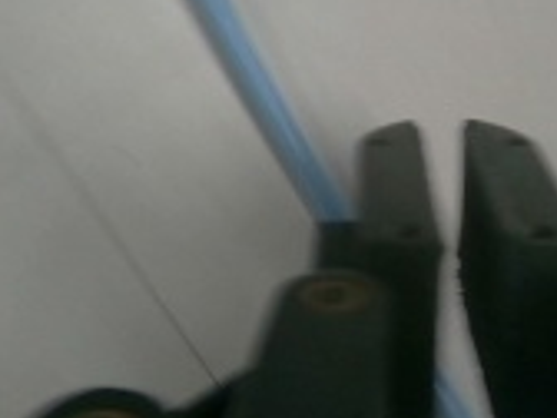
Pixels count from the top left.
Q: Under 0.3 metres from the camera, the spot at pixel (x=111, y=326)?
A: yes
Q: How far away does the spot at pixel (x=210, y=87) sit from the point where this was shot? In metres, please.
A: Roughly 0.125 metres.
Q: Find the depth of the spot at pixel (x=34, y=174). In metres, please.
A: Depth: 0.127 metres.
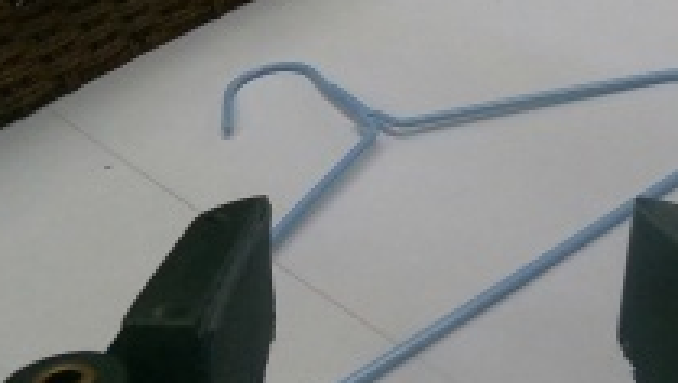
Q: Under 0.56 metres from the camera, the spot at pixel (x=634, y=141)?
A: yes
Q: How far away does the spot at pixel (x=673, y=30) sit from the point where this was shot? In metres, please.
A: Roughly 0.345 metres.
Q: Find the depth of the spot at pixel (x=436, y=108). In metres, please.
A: Depth: 0.325 metres.
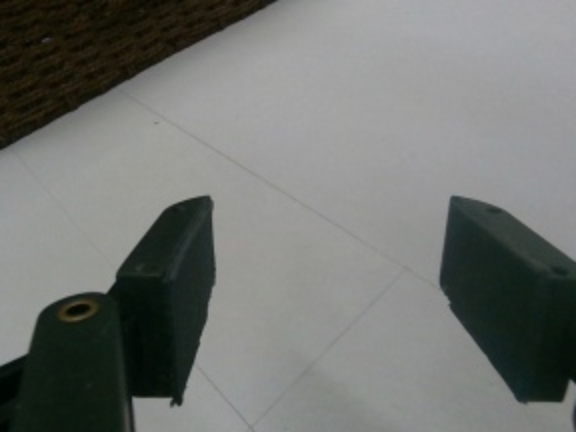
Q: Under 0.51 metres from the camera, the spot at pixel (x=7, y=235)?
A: yes
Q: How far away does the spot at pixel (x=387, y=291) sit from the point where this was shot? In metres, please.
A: Roughly 0.188 metres.
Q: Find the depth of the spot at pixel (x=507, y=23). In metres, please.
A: Depth: 0.325 metres.
